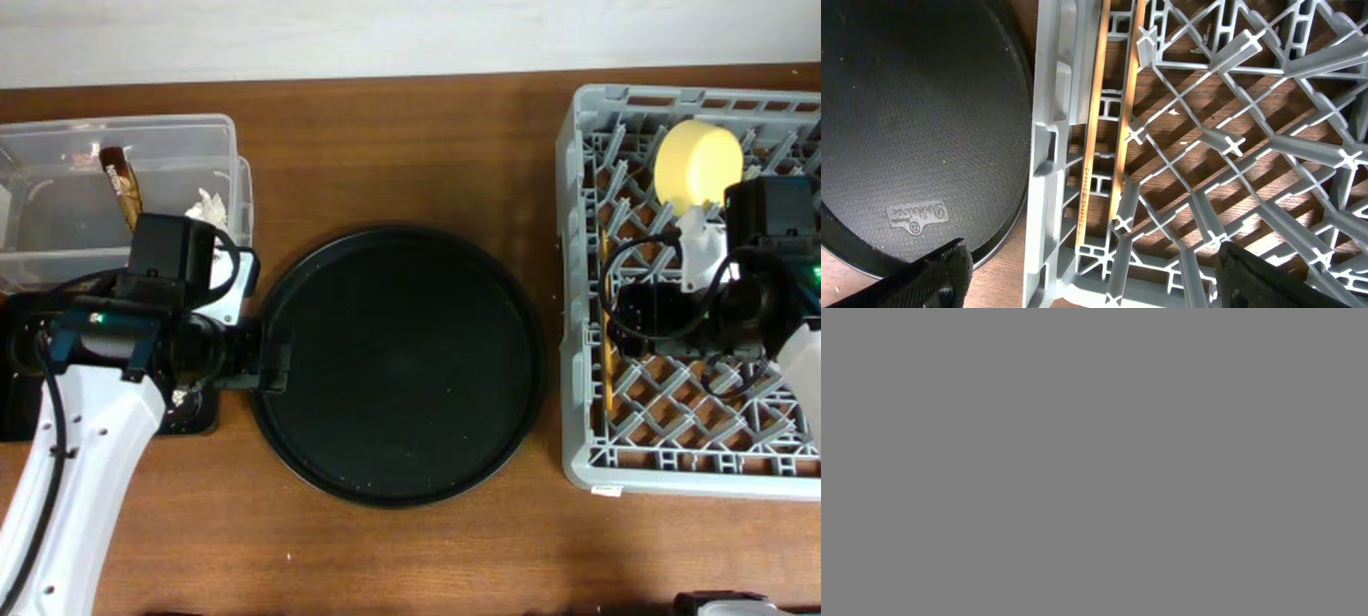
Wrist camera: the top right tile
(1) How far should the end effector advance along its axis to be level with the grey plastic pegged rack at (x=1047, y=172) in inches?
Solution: 3
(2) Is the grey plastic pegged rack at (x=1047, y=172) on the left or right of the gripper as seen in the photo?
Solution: left
